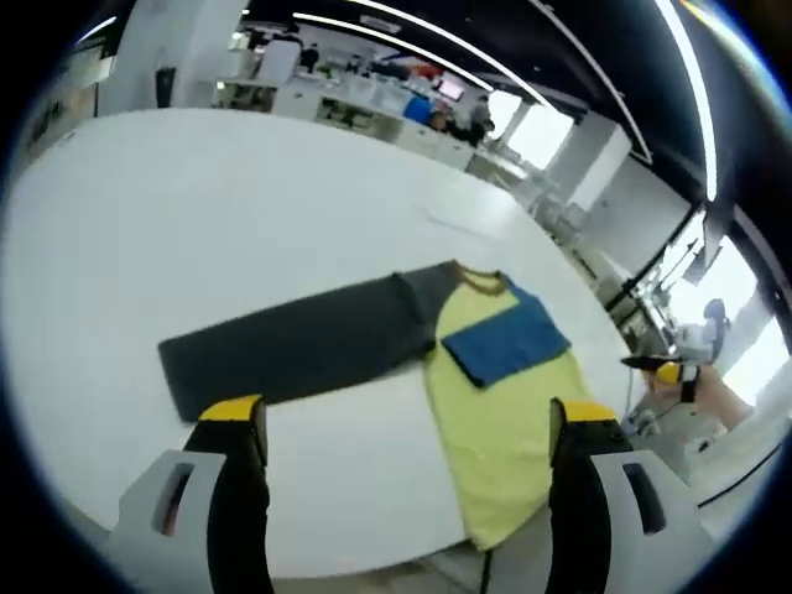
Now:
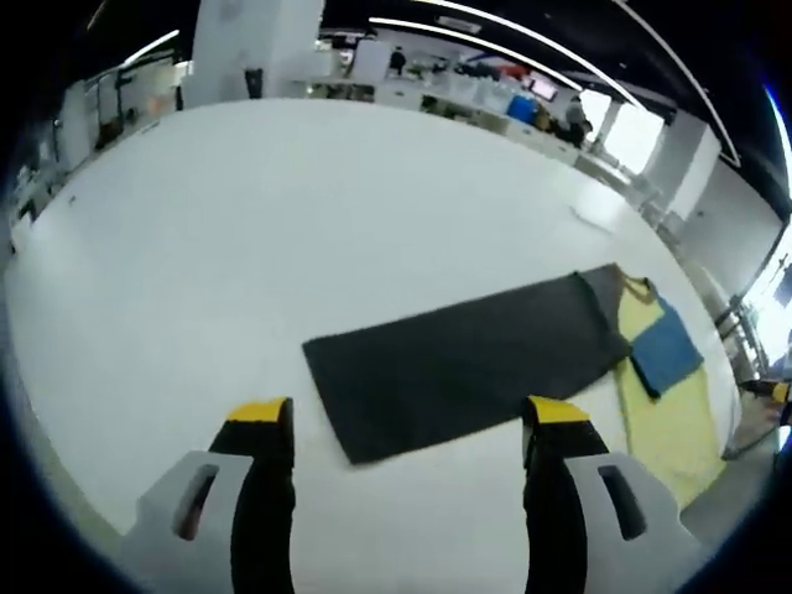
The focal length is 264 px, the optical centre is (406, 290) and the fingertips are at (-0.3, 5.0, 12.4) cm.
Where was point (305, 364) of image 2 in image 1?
[159, 361]
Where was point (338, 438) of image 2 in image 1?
[181, 420]
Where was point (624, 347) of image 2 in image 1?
[430, 339]
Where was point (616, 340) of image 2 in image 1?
[424, 333]
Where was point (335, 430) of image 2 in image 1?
[180, 413]
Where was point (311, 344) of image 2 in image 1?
[165, 344]
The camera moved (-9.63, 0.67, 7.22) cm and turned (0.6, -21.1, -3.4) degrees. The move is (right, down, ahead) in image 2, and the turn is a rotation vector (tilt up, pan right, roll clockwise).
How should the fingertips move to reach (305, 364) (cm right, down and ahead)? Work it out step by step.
In image 1: (159, 361)
Lens distortion: too large to triangulate
Depth by eye ≈ 15.7 cm
Right of the camera ≈ -6.6 cm
Down from the camera ≈ 4.8 cm
Offset = (right, down, depth) - fingertips = (-6.6, 4.8, 15.7) - (-0.3, 5.0, 12.4) = (-6.3, -0.2, 3.3) cm
Is that point where the fingertips would close? no
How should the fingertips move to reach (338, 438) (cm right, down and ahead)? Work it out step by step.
In image 1: (181, 420)
Lens distortion: too large to triangulate
Depth by eye ≈ 13.0 cm
Right of the camera ≈ -3.9 cm
Down from the camera ≈ 8.5 cm
Offset = (right, down, depth) - fingertips = (-3.9, 8.5, 13.0) - (-0.3, 5.0, 12.4) = (-3.6, 3.5, 0.6) cm
Is that point where the fingertips would close? no
